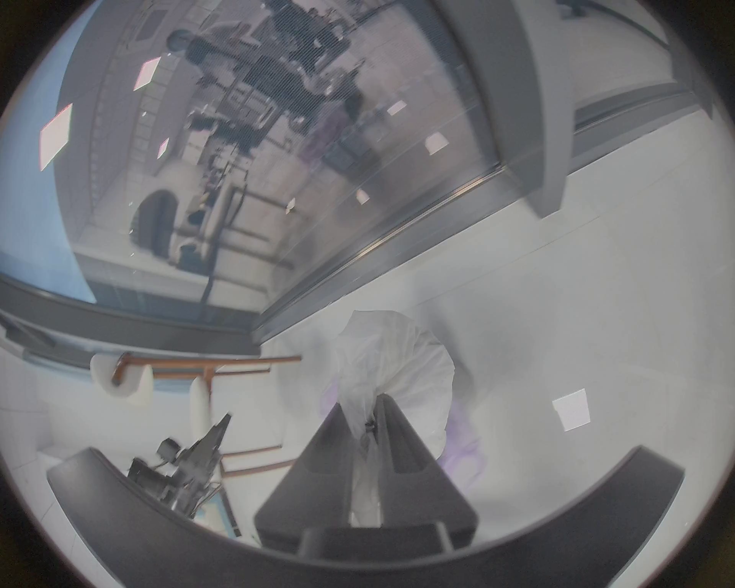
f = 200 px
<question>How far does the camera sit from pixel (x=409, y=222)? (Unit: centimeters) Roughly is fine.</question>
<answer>55 centimeters.</answer>
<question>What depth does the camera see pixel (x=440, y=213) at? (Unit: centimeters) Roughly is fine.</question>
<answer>49 centimeters.</answer>
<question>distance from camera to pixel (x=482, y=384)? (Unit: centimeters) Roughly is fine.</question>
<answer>40 centimeters.</answer>
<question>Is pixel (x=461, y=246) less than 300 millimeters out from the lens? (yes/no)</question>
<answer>No.</answer>
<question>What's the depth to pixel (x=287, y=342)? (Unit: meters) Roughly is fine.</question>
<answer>0.94 meters.</answer>
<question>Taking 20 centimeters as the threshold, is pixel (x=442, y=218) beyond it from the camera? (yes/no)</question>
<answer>Yes.</answer>
